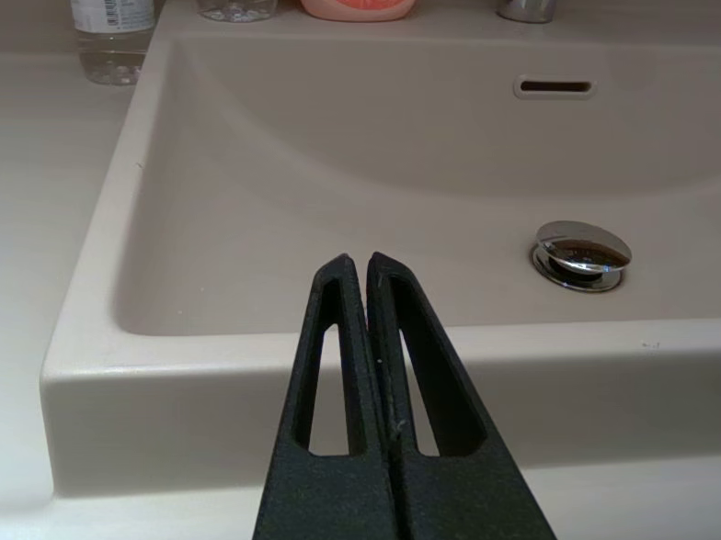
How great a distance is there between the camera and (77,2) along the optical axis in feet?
1.43

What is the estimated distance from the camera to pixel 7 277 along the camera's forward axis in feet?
0.88

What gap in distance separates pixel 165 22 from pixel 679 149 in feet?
1.36

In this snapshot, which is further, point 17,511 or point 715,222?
point 715,222

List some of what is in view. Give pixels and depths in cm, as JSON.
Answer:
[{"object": "chrome drain plug", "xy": [581, 254], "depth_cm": 43.2}]

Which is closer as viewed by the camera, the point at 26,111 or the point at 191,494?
the point at 191,494

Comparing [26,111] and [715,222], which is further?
[715,222]

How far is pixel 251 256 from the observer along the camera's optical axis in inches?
13.25

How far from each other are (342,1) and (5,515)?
0.41 m

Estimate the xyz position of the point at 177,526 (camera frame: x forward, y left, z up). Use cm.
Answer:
(17.5, 5.6, -7.9)

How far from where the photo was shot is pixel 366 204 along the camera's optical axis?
1.509 ft

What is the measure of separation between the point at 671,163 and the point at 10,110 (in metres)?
0.51

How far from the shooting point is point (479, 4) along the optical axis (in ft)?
1.78

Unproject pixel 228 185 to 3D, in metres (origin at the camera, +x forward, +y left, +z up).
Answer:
(0.377, 0.085, 0.053)

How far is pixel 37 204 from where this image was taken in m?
0.32

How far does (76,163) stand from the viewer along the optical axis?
1.170 ft

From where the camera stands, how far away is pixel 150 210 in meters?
0.23
